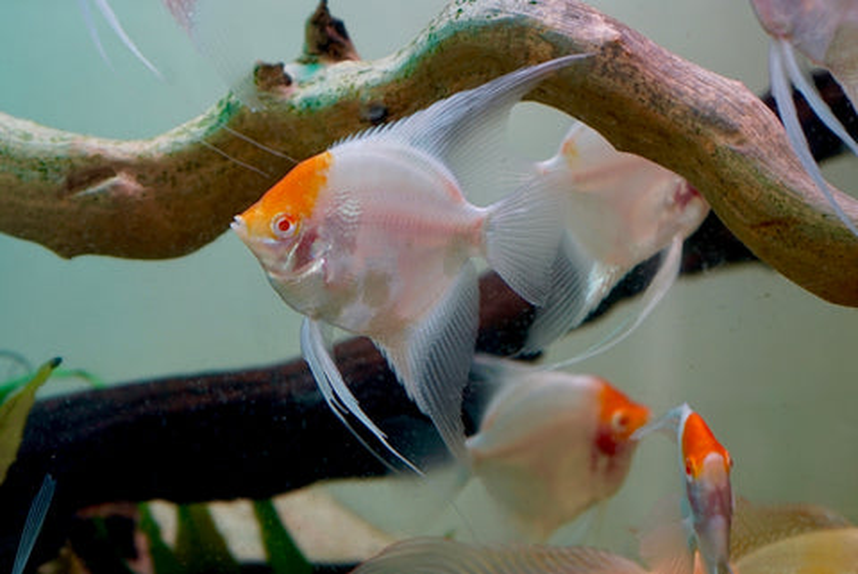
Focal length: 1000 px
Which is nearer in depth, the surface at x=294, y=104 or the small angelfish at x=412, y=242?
The small angelfish at x=412, y=242 sits closer.
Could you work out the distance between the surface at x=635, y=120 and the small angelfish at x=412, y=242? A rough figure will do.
Somewhere around 4 inches.
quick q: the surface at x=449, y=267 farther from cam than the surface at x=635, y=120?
no
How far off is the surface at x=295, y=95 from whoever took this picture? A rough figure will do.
About 16 inches from the camera.
